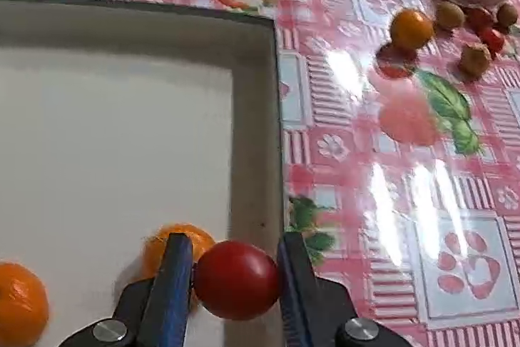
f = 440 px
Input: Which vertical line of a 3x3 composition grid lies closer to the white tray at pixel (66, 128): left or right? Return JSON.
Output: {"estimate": "left"}
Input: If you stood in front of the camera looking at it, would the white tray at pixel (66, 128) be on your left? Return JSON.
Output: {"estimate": "no"}
